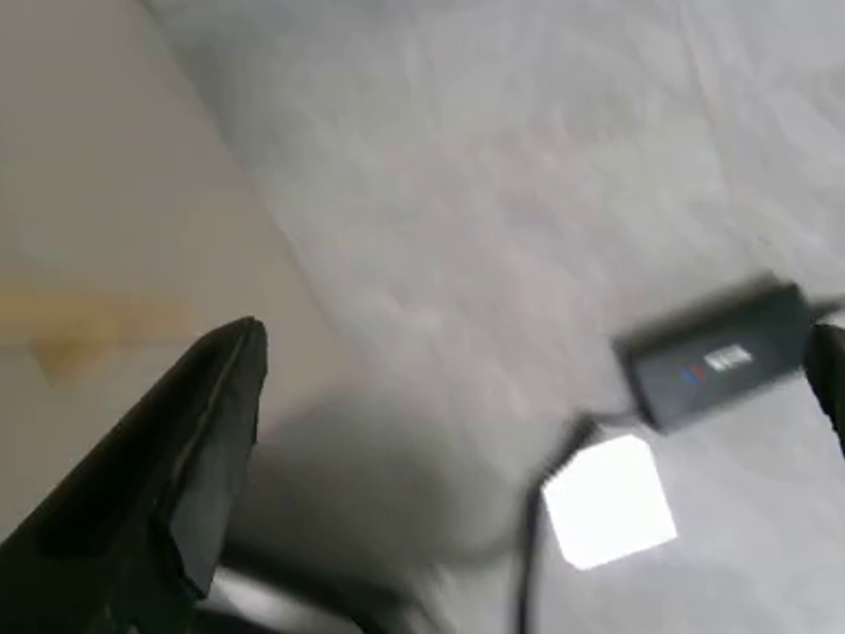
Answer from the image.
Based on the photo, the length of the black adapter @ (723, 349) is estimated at 21 centimeters.
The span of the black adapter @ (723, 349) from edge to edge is 11 centimeters.
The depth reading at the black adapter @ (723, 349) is 73 centimeters.
